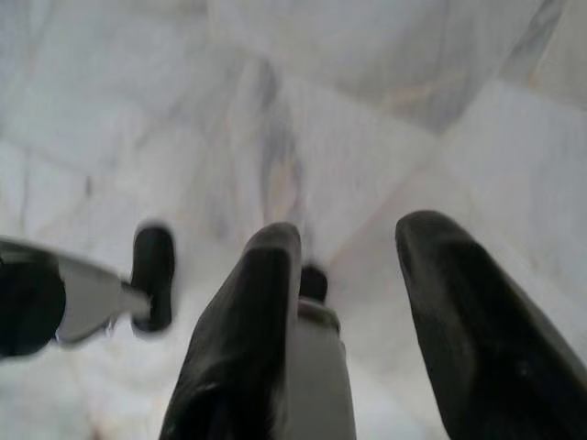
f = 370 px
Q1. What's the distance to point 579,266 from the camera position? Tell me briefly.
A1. Around 0.611 m.

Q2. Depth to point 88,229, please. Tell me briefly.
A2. It's roughly 0.657 m from the lens.

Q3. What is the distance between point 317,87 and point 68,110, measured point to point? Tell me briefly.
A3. It's about 0.439 m.

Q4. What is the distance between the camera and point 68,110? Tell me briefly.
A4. Somewhere near 0.654 m.

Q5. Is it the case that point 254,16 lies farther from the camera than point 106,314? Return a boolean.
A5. True

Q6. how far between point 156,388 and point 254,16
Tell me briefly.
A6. Best guess: 0.669 m.

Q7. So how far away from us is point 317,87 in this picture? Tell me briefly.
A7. It's 0.627 m away.

